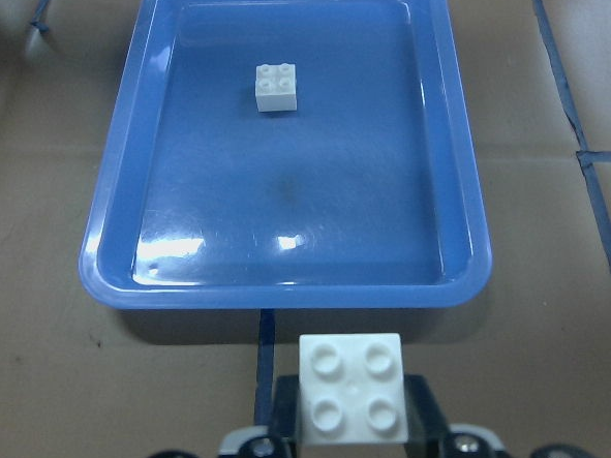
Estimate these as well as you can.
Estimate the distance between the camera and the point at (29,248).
35.1 centimetres

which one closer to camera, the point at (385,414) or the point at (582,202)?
The point at (385,414)

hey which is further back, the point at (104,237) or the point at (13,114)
The point at (13,114)

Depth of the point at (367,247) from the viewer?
33.9 centimetres

